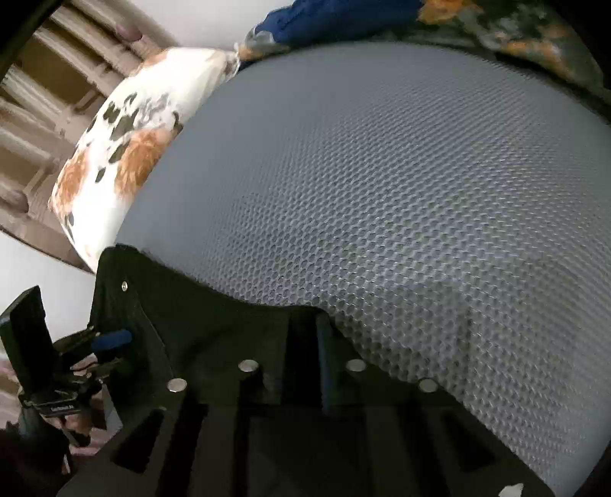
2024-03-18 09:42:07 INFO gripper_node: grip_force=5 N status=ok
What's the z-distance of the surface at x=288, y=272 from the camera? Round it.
6 inches

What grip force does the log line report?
The log line reports a grip force of 5 N.

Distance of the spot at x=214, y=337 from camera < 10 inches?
Yes

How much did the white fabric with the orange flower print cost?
Can't tell from the photo.

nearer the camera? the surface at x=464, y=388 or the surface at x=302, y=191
The surface at x=464, y=388

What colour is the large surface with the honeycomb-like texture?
The textured surface is grey.

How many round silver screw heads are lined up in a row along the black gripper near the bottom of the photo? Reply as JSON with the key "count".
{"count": 4}

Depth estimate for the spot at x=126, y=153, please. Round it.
14 inches

